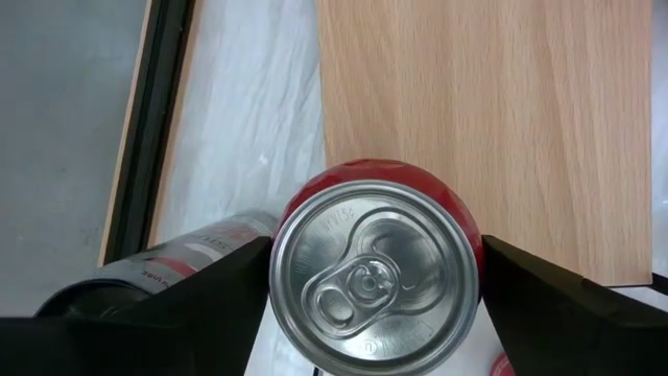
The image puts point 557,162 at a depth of 201 mm.
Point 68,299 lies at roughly 102 mm from the camera.
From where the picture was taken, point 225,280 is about 74 mm away.
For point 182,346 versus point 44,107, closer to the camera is point 182,346.
